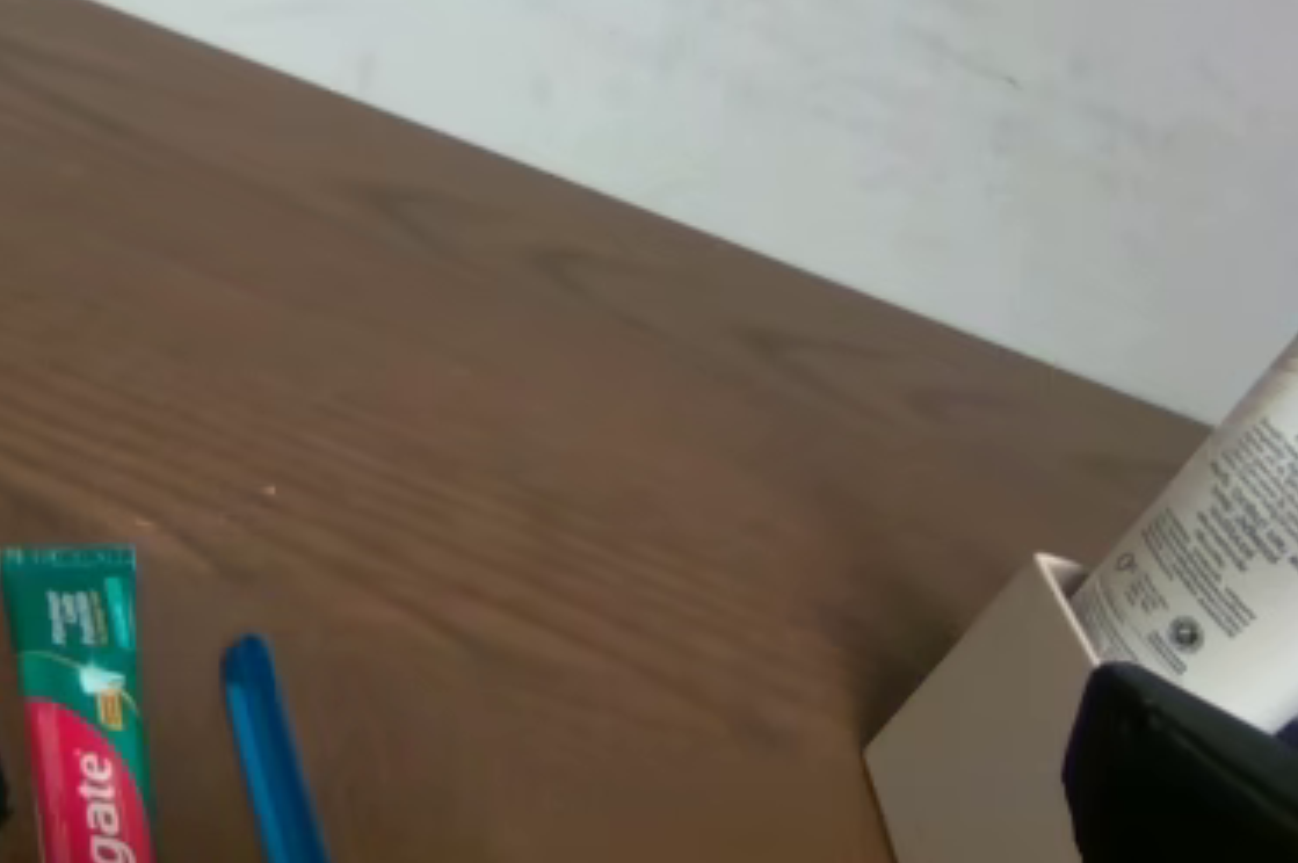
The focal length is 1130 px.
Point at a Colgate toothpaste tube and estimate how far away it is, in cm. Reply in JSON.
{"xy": [67, 586], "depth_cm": 28.3}
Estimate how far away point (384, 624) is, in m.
0.33
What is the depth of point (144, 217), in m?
0.45
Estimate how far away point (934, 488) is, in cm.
50.4
